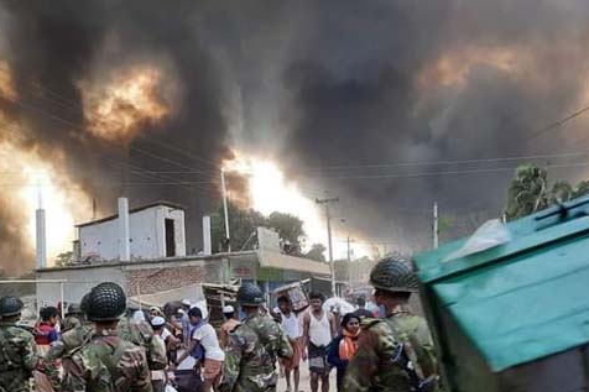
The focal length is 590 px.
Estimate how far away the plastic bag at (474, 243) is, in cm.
172.8
